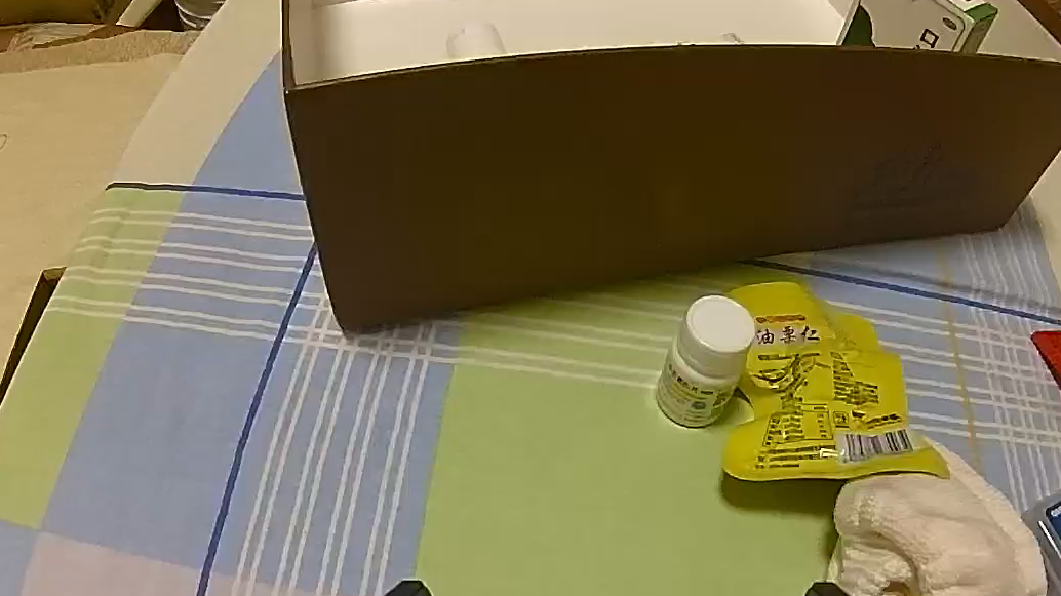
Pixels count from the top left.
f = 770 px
- the small white pill bottle span across: 2.5 cm
- closer to camera (the brown box seen at column 670, row 107 vs the yellow pouch seen at column 819, row 381): the brown box
- the small white pill bottle camera depth: 25.4 cm
